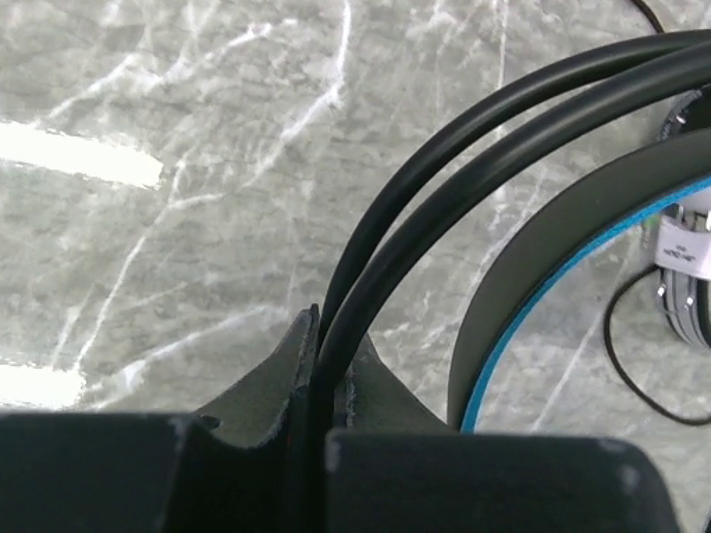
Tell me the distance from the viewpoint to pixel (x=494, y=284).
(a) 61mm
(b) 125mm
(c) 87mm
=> b
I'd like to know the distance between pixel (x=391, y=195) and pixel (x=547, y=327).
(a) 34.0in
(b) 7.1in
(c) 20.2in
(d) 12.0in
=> d
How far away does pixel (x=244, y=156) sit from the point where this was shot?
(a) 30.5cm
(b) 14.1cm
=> a
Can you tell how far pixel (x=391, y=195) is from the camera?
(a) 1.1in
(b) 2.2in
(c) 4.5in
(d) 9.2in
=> c
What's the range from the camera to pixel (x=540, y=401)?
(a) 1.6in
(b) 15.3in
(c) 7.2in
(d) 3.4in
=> b
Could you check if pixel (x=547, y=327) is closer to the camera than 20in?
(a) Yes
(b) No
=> a
